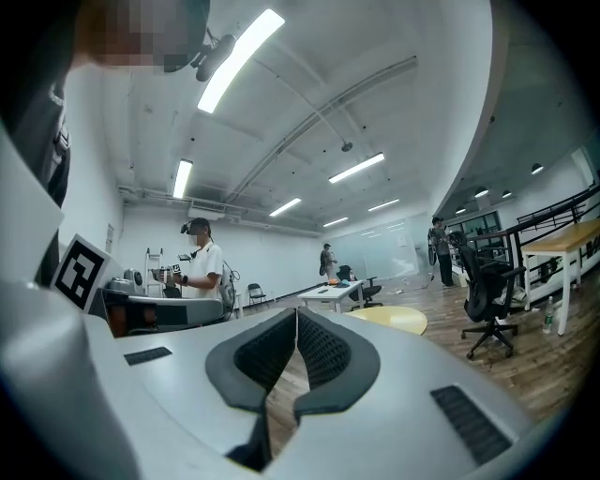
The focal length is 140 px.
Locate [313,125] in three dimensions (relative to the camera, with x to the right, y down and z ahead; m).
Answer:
(0.285, -2.023, 2.142)

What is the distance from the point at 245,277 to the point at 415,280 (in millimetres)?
5871

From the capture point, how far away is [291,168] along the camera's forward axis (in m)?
3.666

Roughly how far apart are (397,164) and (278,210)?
4126 mm

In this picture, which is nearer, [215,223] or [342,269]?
[342,269]

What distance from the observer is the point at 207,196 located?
379.9 cm

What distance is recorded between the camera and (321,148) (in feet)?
10.043

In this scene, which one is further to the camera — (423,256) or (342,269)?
(423,256)

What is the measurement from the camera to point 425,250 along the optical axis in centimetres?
469.8

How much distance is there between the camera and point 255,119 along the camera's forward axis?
191.8 centimetres

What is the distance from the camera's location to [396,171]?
13.464 ft

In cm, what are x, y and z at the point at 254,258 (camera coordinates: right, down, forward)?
(-160.1, 76.1, 509.5)

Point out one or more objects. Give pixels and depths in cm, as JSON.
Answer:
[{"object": "yellow table", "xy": [390, 318], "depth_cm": 74.9}]

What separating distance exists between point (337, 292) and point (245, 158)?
3120 millimetres

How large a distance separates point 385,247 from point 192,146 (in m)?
7.419

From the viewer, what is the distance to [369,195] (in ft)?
19.287

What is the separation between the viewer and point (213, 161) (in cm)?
260.9

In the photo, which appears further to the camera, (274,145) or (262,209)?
(262,209)
